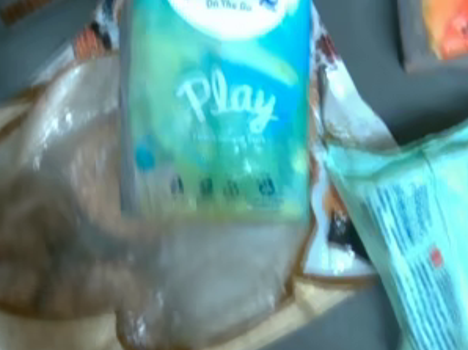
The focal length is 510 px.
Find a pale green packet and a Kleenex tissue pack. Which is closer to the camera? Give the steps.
Pale green packet: pixel (453, 200), depth ≈ 16.8 cm
Kleenex tissue pack: pixel (219, 29), depth ≈ 13.5 cm
Compare the depths: 13.5 < 16.8
Closer: Kleenex tissue pack
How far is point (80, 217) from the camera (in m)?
0.178
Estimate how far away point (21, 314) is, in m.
0.168
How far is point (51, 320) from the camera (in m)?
0.169
